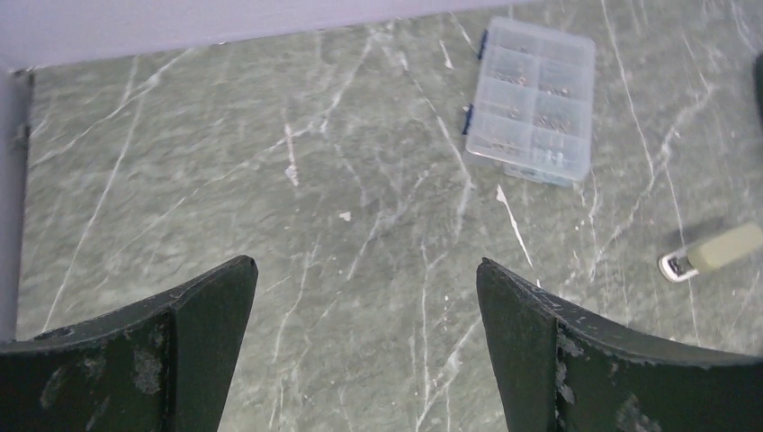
**How far forward of the tool tip is the silvery underside, along the tool axis?
(A) 2.9 inches (B) 5.4 inches**
B

**Is the silvery underside leftwards compared to the claw?
(A) No (B) Yes**
A

